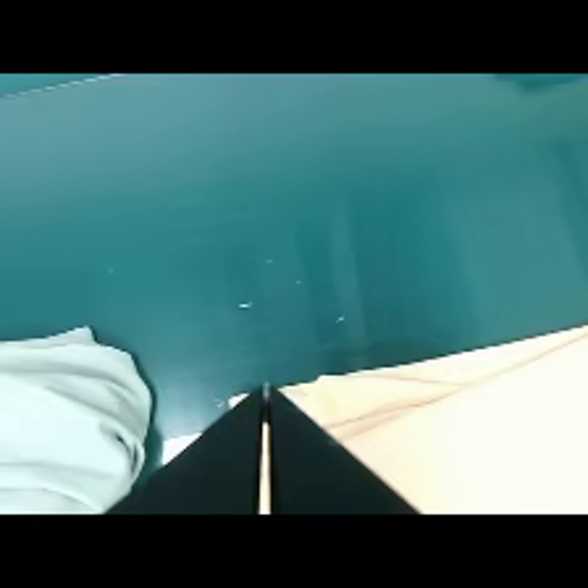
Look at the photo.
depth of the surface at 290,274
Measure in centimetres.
52.5 cm

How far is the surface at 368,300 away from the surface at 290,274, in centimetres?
6.8 cm

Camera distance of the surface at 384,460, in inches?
18.3 in

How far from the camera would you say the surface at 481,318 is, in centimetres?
49.9 cm

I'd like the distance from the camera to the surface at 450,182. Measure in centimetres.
54.2 cm

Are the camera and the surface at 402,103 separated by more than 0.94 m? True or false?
false

